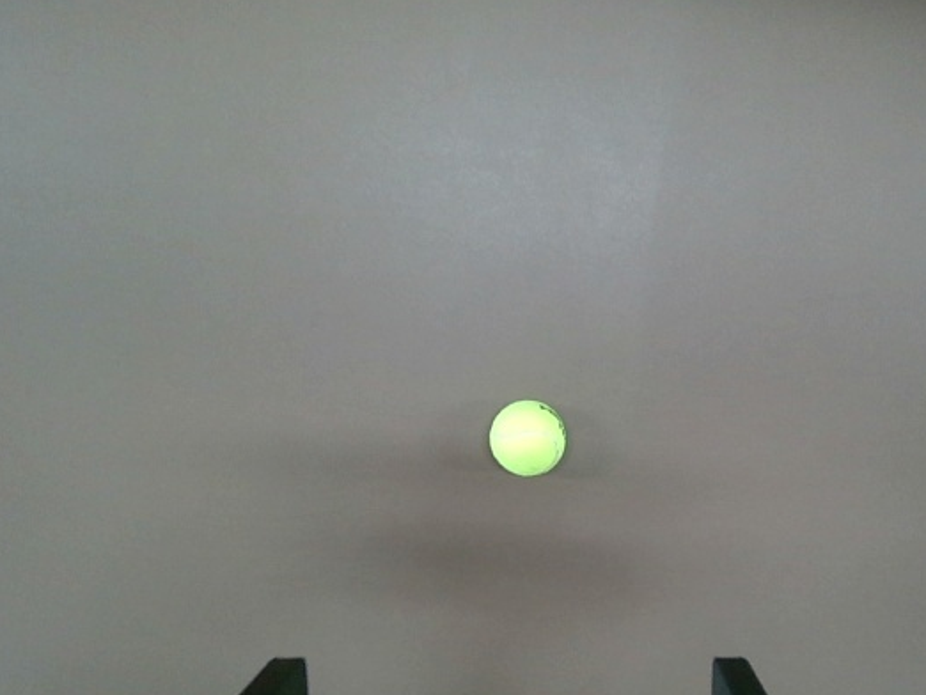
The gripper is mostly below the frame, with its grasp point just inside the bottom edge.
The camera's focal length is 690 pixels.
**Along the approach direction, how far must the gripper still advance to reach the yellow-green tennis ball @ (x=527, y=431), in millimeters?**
421 mm

